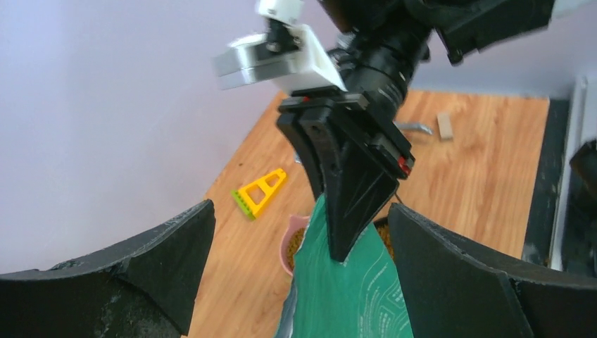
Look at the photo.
quick q: the surface at [324, 88] under 10 inches from the cam?
Yes
Depth to the surface at [253, 144], please.
Around 34.2 inches.
Judging from the image, how far is the surface at [441, 215] from the surface at [253, 144]?
Roughly 20.7 inches in a straight line.
What is the distance between the camera and the surface at [467, 136]?
The depth is 25.6 inches.
What's nearer the camera in this picture, the surface at [217, 272] or the surface at [441, 215]?
The closer one is the surface at [441, 215].
Is the separation between the surface at [260, 136] and the camera under 20 inches?
No
